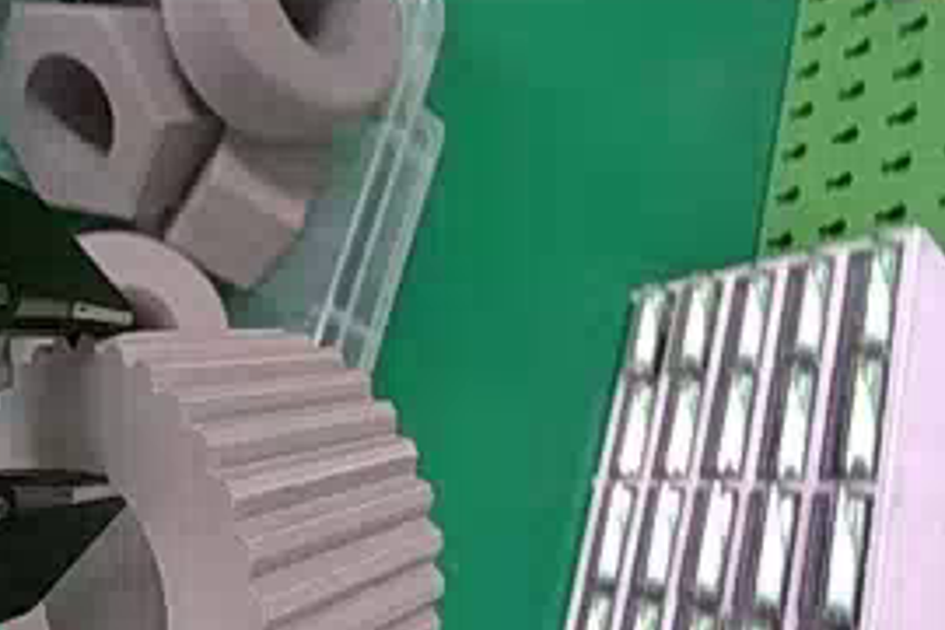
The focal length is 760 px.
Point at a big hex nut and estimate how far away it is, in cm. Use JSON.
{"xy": [113, 131], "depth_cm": 33.0}
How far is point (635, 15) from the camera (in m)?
0.665
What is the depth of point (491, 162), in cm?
56.2
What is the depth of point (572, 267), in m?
0.600
